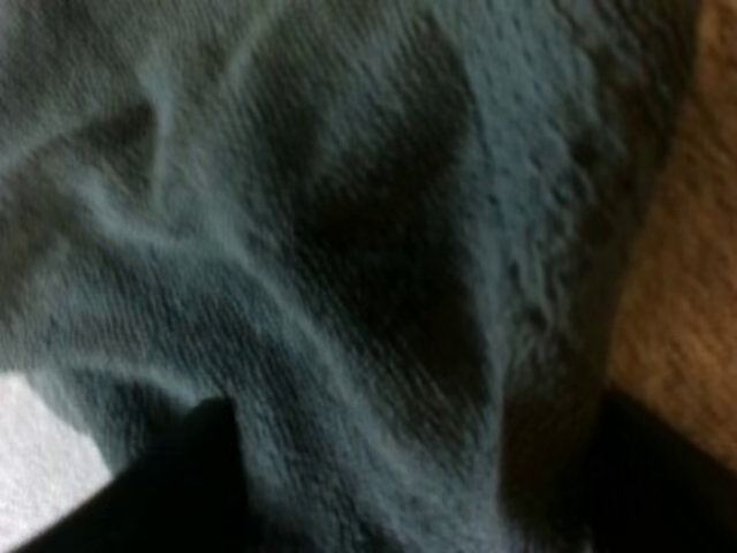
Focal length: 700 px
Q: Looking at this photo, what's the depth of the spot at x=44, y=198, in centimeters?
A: about 19.1 cm
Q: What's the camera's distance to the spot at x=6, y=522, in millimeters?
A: about 201 mm
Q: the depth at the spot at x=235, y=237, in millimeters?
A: about 155 mm
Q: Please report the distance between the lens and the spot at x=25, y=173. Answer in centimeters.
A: about 19.3 cm
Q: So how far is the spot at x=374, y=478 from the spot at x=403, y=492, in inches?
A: about 0.3 in
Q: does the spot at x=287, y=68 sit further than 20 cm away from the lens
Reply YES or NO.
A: NO
